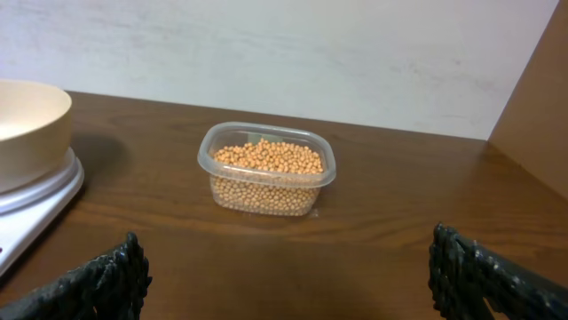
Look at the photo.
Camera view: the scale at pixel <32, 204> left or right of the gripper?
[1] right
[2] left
2
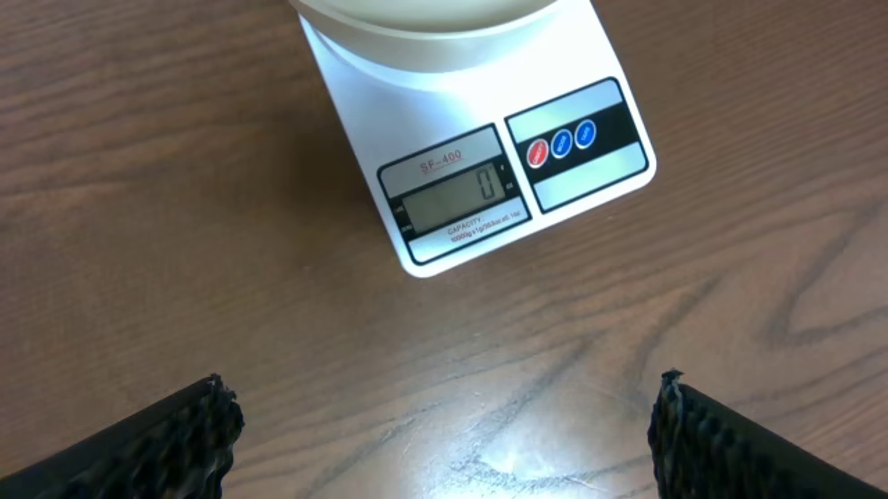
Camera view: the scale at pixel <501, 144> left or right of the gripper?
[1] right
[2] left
1
